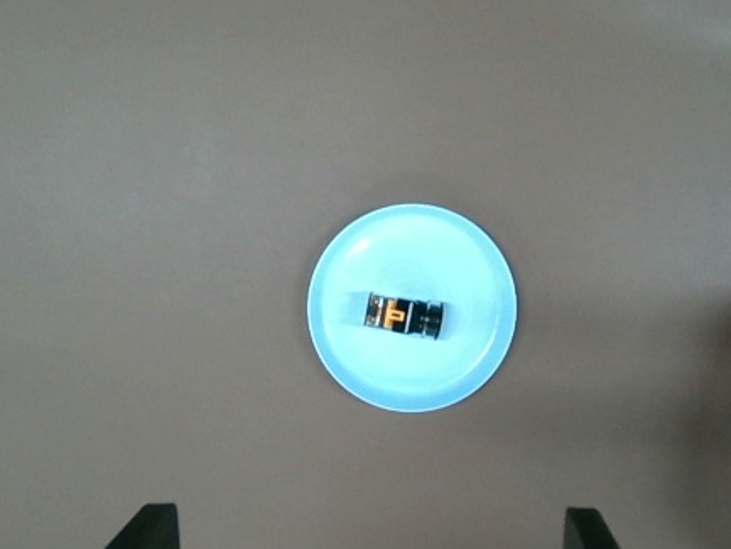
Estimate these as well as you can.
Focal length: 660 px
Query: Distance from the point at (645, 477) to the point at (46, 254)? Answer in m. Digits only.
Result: 0.594
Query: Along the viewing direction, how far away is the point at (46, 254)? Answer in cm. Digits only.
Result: 61.8
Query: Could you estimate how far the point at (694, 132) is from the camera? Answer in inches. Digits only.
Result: 22.9
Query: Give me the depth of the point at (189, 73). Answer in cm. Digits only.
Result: 60.7
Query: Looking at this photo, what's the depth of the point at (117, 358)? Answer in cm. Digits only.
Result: 61.7
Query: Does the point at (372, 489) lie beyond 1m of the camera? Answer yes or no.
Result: no
